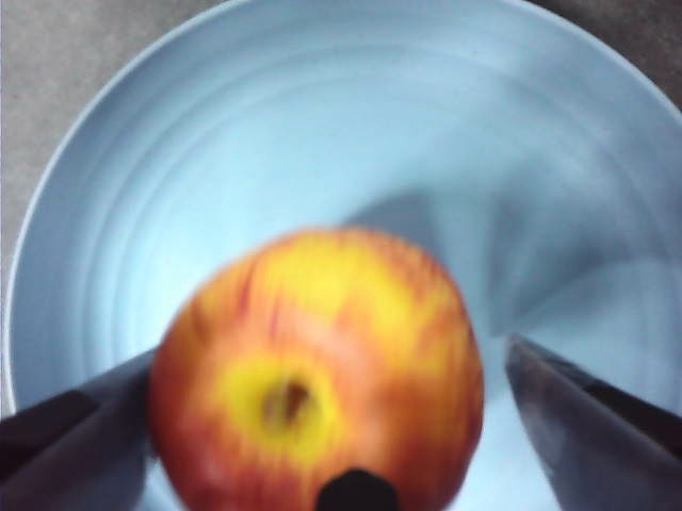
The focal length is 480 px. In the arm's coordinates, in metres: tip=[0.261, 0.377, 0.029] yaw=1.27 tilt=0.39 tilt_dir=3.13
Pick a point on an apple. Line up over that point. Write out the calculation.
Apple: at (319, 394)
Where the gripper would land: (349, 346)
Error right in the picture ~ 0.001 m
Error up in the picture ~ 0.001 m
Picture right, in the arm's axes = (cos(yaw), sin(yaw)) = (cos(1.27), sin(1.27)) = (0.296, 0.955)
Picture up, in the arm's axes = (-sin(yaw), cos(yaw)) = (-0.955, 0.296)
Move = error right * picture right + error up * picture up = 0.001 * (0.296, 0.955) + 0.001 * (-0.955, 0.296) = (-0.001, 0.001) m
Target = tip + move = (0.261, 0.377) + (-0.001, 0.001) = (0.260, 0.378) m
Length of the move = sqrt((-0.001)**2 + 0.001**2) = 0.001 m
Already lined up (within 0.02 m)? 0.001 < 0.02, so yes
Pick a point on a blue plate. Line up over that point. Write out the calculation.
Blue plate: at (319, 116)
Where the gripper would land: (349, 346)
Error right in the picture ~ -0.010 m
Error up in the picture ~ 0.067 m
Picture right, in the arm's axes = (cos(yaw), sin(yaw)) = (cos(1.27), sin(1.27)) = (0.296, 0.955)
Picture up, in the arm's axes = (-sin(yaw), cos(yaw)) = (-0.955, 0.296)
Move = error right * picture right + error up * picture up = -0.010 * (0.296, 0.955) + 0.067 * (-0.955, 0.296) = (-0.067, 0.010) m
Target = tip + move = (0.261, 0.377) + (-0.067, 0.010) = (0.194, 0.387) m
Length of the move = sqrt((-0.067)**2 + 0.010**2) = 0.068 m
Already lined up (within 0.02 m)? 0.068 >= 0.02, so no
